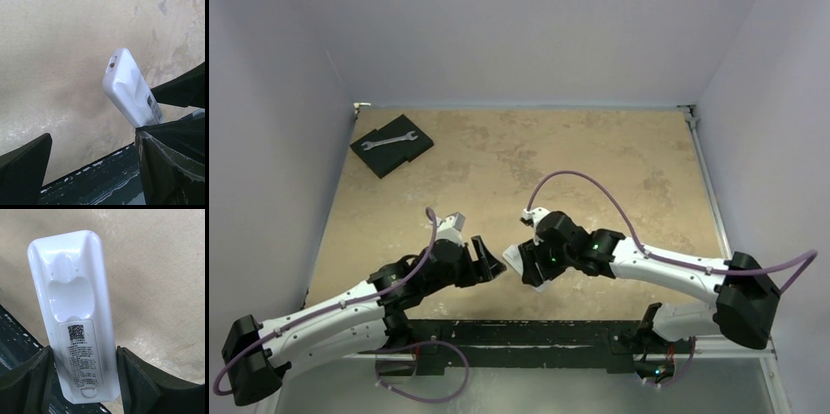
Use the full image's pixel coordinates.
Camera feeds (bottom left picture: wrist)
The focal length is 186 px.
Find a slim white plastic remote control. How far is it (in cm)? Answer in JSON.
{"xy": [73, 307], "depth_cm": 12.0}
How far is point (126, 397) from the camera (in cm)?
11.5
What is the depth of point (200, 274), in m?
0.179
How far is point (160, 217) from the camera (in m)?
0.179
